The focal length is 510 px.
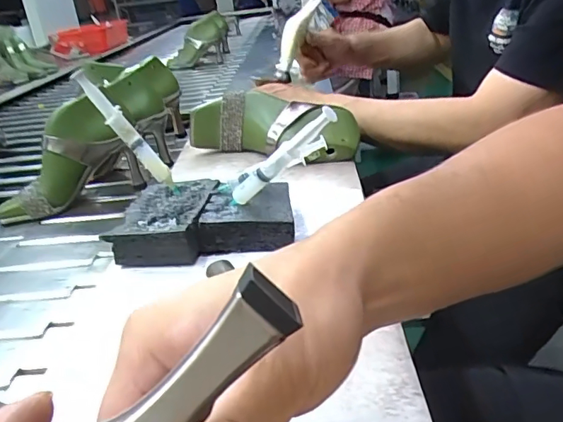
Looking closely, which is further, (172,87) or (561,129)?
(172,87)

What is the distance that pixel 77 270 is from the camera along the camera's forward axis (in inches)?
23.14

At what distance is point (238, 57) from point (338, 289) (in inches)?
76.33

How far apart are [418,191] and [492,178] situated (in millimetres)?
47

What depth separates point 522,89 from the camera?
646 millimetres

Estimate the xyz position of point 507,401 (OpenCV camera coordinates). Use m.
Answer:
(0.213, 0.180, 0.478)

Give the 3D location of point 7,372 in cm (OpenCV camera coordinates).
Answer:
(-23.9, 14.0, 44.1)

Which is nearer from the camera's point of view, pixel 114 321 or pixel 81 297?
pixel 114 321

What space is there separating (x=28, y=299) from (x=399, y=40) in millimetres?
772

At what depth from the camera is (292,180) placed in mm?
615

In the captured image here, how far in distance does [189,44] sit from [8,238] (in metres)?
1.41

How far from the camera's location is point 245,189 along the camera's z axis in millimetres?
479

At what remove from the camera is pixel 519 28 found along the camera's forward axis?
2.158 ft

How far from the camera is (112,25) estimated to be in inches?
96.34

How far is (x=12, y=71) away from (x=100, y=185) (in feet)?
3.95

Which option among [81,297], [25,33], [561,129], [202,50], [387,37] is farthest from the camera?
[25,33]

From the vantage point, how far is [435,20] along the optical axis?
970mm

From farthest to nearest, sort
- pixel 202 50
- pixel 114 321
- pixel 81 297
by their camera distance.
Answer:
1. pixel 202 50
2. pixel 81 297
3. pixel 114 321

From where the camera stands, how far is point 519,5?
0.67 m

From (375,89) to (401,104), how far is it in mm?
2198

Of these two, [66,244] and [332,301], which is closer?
[332,301]

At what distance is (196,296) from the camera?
0.19 m

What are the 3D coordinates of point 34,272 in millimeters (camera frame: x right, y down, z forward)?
(-294, 74, 601)
